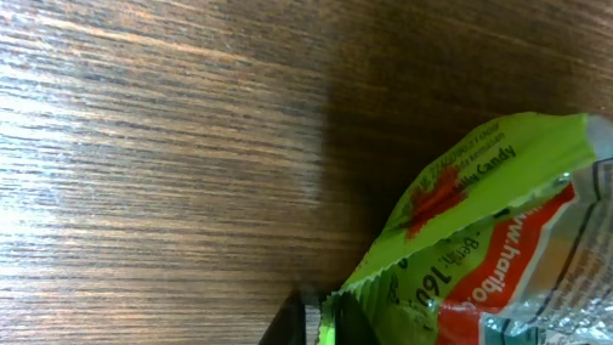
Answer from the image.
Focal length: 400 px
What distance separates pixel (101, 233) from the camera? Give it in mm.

Maybe 78 millimeters.

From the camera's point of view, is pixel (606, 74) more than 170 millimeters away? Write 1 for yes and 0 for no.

0

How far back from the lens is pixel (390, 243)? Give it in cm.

About 8.1 centimeters from the camera.

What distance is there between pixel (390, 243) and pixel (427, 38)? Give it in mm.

Close to 41 millimeters.

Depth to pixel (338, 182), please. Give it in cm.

Looks like 8.3 centimeters.

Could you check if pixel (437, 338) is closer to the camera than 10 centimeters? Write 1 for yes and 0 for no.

1

